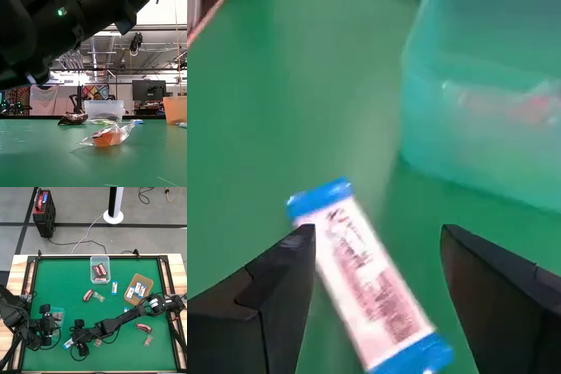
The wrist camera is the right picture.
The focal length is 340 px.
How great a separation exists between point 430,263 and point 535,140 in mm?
69

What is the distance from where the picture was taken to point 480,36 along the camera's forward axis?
22.6 cm

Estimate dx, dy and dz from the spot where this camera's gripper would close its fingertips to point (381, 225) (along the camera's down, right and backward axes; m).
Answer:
(0.001, -0.001, -0.057)

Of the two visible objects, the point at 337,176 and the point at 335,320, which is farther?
the point at 337,176

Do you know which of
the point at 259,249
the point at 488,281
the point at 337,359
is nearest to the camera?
the point at 488,281

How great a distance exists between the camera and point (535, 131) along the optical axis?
0.136m

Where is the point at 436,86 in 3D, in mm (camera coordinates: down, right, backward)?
(-39, 24, -131)

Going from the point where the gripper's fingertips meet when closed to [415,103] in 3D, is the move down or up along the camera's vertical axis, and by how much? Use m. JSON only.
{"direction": "up", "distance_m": 0.054}

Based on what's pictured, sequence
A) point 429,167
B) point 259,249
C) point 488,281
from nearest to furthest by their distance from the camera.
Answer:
point 488,281 → point 259,249 → point 429,167

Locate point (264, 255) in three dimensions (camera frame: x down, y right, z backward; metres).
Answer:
(0.016, -0.026, -0.079)

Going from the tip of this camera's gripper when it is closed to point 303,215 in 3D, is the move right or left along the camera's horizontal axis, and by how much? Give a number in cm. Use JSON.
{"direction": "left", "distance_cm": 3.7}

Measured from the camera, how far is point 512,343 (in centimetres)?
7.2

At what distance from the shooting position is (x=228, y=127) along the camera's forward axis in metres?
0.194

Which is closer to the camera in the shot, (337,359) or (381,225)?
(337,359)

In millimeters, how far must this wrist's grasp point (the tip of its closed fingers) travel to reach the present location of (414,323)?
44

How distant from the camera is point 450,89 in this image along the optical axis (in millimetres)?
130

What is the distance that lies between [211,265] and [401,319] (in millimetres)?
86

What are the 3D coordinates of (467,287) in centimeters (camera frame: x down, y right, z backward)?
(2.6, 2.4, -9.1)

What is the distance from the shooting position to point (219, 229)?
15.7 cm

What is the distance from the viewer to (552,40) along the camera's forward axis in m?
0.220

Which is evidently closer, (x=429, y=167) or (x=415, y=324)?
(x=415, y=324)

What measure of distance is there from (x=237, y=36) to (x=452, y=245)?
232mm

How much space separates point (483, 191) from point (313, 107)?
0.367 ft

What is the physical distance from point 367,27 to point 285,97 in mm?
99

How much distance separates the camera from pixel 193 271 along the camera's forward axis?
14.5cm

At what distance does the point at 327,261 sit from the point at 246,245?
0.136 feet

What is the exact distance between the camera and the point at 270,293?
2.44 inches
